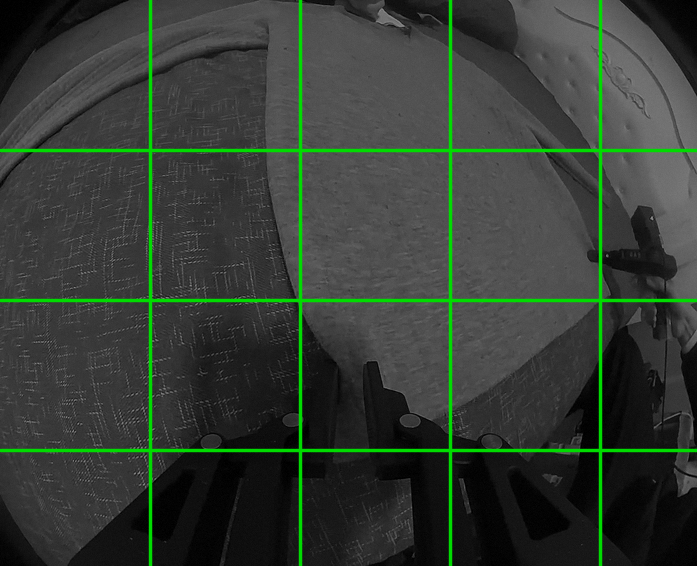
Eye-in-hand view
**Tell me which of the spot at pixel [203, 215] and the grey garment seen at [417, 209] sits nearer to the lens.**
The spot at pixel [203, 215].

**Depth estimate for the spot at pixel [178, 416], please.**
Roughly 96 mm.

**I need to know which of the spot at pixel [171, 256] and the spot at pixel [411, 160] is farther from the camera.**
The spot at pixel [411, 160].

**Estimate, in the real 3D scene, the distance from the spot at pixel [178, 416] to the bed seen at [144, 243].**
Roughly 89 mm.

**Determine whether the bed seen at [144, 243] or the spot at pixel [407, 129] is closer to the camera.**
The bed seen at [144, 243].

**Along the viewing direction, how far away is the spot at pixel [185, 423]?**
Roughly 96 mm.

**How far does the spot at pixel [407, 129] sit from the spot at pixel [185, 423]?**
Roughly 254 mm.

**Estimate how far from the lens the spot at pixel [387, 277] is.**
Roughly 147 mm.

